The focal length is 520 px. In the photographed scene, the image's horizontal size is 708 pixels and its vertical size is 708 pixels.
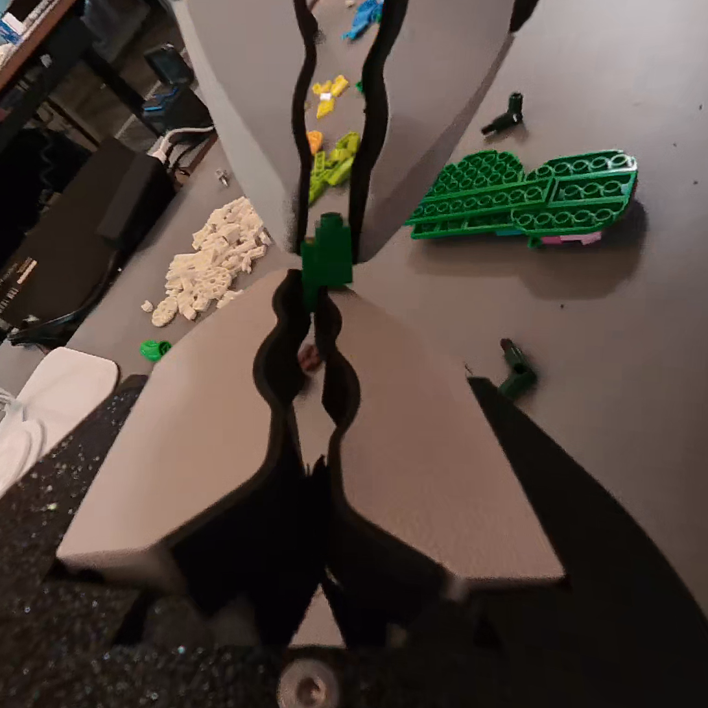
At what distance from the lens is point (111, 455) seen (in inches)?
2.99

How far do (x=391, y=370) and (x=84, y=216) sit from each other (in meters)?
0.607

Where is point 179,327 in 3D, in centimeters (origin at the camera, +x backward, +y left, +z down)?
(-39.8, 14.0, -2.2)

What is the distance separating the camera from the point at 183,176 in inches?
22.81

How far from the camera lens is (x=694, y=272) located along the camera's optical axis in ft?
0.697

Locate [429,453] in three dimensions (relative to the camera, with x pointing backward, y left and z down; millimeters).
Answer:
(-82, -11, 15)

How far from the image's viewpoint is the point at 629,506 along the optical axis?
185mm

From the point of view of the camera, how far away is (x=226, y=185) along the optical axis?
0.479 meters

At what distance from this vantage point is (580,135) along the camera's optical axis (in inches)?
10.92

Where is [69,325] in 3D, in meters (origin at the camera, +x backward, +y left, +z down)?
(-0.526, 0.307, -0.032)

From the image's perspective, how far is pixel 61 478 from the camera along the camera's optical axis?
0.072 metres

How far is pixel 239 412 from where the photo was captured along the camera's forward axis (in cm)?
8.5

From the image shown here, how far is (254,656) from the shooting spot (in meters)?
0.053
